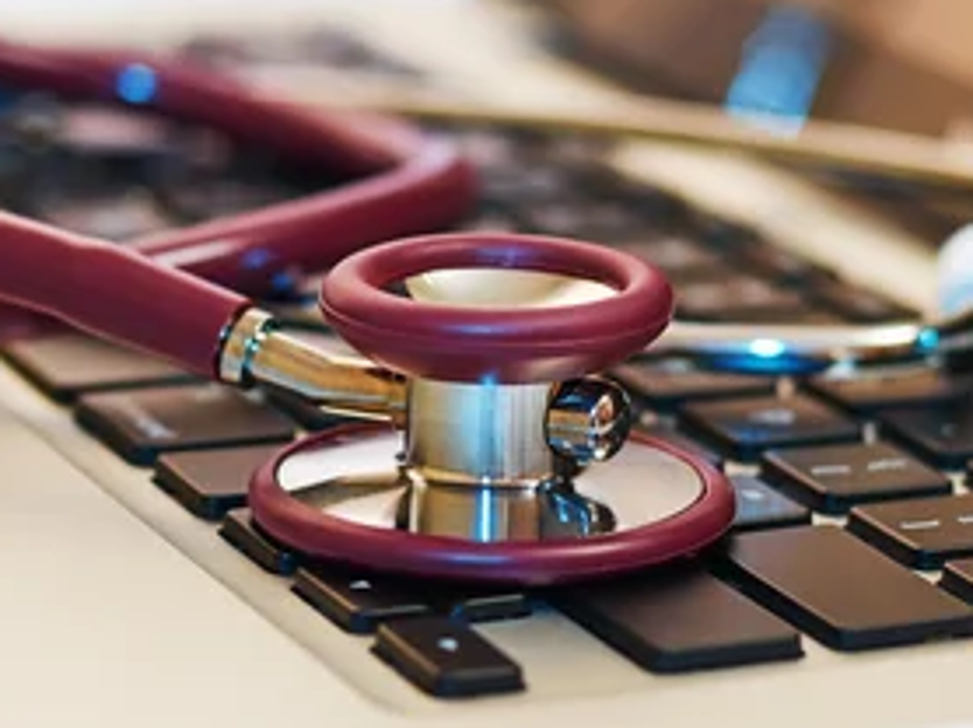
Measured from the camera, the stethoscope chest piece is 44.9 centimeters away.
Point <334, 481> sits 45.7 centimeters from the camera.
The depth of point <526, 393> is 45.0 centimeters.
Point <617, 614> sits 43.3 centimeters from the camera.
